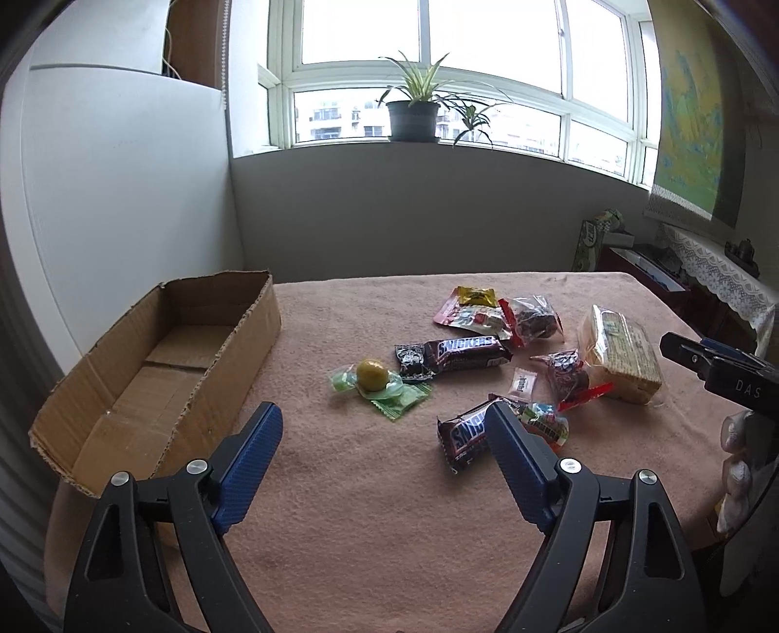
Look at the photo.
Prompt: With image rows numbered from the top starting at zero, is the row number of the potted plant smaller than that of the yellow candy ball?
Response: yes

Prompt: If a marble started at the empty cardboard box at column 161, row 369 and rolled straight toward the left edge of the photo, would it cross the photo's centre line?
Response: no

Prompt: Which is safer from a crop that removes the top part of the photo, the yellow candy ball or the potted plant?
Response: the yellow candy ball

